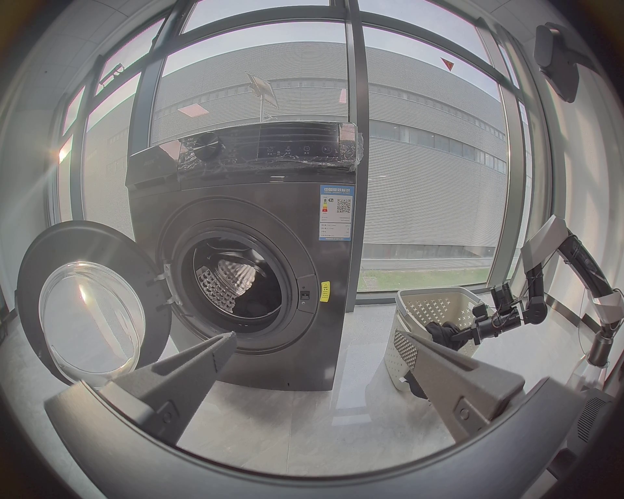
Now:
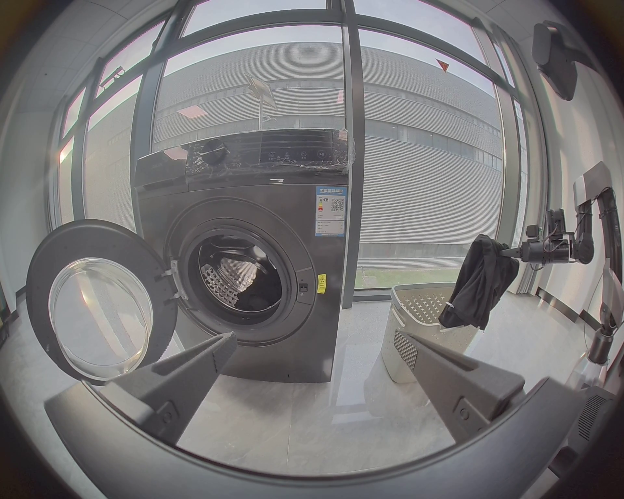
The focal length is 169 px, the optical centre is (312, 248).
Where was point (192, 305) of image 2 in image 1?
[187, 311]
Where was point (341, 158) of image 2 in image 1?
[348, 153]
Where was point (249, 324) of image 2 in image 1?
[247, 332]
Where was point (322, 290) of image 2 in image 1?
[325, 299]
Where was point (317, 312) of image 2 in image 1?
[319, 320]
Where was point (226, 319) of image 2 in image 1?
[223, 326]
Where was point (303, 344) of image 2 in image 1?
[304, 353]
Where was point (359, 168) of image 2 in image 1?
[364, 166]
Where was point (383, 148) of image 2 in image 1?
[384, 148]
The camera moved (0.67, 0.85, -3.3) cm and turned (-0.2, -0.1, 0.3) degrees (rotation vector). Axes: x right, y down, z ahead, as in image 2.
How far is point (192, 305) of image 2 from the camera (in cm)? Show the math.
Match in image 1: (187, 311)
Lens distortion: too large to triangulate
Estimated depth ~ 45.0 cm
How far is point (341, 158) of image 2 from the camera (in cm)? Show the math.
Match in image 1: (348, 153)
Lens distortion: too large to triangulate
Estimated depth ~ 31.7 cm
